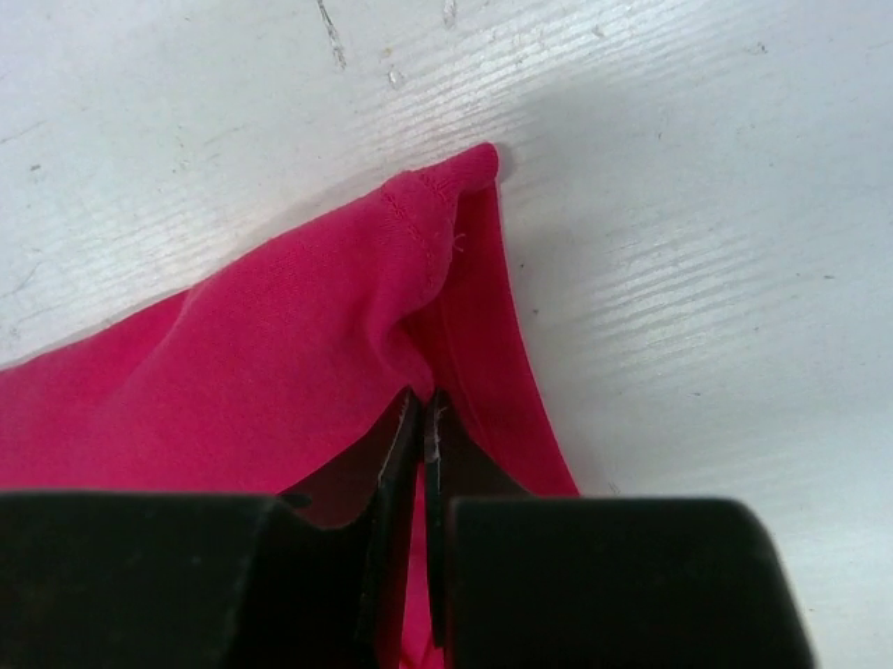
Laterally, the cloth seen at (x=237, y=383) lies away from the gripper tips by 0.052 m to the left.
